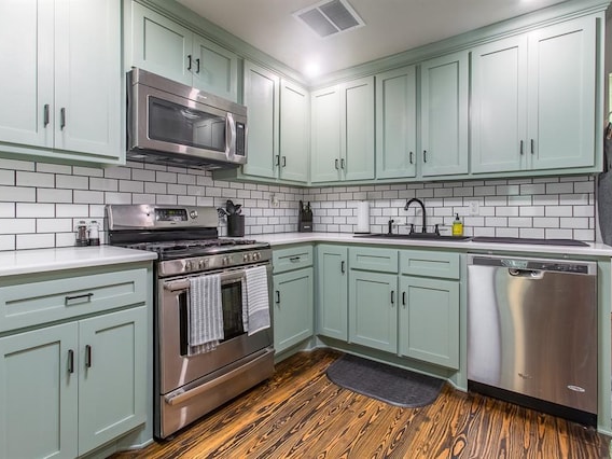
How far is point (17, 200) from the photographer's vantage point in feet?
5.94

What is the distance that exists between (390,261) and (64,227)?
6.72ft

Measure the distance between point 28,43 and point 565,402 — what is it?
3.25m

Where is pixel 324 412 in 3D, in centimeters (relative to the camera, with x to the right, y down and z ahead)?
(11, 107, 197)

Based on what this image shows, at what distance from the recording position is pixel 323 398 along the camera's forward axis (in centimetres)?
212

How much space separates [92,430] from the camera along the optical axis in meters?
1.51

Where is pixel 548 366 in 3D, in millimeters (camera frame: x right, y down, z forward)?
(1375, 777, 1855)

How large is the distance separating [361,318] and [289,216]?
1386mm

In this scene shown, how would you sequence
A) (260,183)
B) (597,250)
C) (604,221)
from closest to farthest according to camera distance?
1. (597,250)
2. (604,221)
3. (260,183)

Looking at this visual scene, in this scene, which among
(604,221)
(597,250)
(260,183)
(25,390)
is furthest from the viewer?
(260,183)

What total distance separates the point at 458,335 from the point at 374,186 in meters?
1.55

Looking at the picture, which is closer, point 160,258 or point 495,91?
point 160,258

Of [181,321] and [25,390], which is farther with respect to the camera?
[181,321]

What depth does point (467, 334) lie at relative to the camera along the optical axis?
7.01ft

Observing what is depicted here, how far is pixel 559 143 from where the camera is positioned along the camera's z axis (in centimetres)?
210

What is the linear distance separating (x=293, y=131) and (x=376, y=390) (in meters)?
2.22

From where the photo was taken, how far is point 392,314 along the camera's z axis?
246 cm

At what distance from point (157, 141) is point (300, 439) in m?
1.80

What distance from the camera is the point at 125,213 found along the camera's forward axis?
2147 millimetres

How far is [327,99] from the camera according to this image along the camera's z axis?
319 cm

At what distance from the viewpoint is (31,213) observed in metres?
1.85

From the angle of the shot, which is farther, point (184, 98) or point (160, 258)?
point (184, 98)

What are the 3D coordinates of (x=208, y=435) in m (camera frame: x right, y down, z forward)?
(-0.50, 1.07, 1.79)
